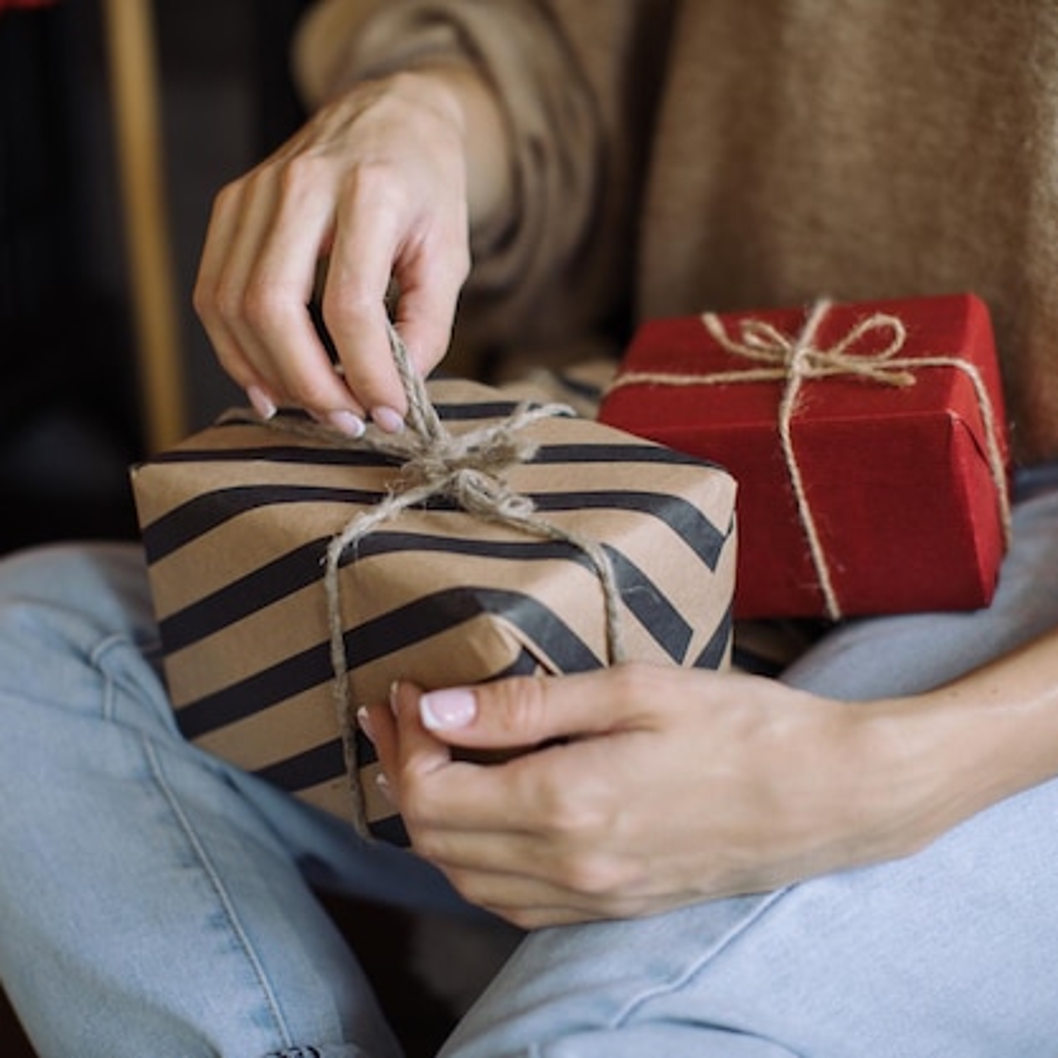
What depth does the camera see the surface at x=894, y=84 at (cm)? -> 101.9 centimeters
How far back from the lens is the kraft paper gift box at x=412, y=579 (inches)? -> 30.9 inches
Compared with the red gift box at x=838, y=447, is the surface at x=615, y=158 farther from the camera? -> yes
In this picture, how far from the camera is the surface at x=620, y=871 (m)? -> 0.788 meters
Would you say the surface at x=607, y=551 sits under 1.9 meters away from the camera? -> yes
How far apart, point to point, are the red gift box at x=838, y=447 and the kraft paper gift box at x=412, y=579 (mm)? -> 161 millimeters
